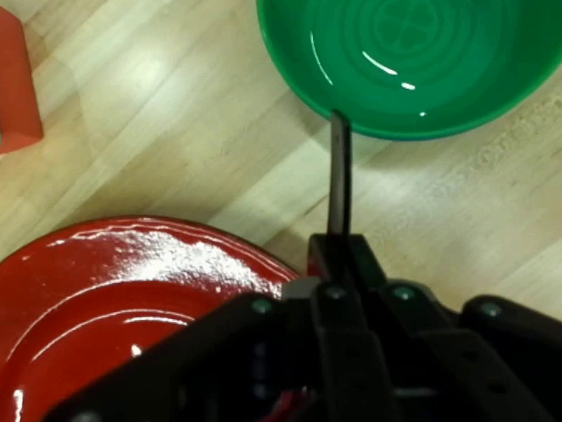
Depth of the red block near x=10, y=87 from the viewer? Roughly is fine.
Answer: The camera is 10 inches from the red block near x=10, y=87.
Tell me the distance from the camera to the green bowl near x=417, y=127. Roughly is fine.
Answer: It's roughly 8 inches from the lens.
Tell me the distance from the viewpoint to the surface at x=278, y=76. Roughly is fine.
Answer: It's about 10 inches away.
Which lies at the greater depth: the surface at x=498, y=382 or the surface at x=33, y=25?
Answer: The surface at x=33, y=25.
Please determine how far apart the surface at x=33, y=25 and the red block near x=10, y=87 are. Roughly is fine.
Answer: It comes to 2 inches.
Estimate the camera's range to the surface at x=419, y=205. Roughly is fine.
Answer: Roughly 10 inches from the viewpoint.
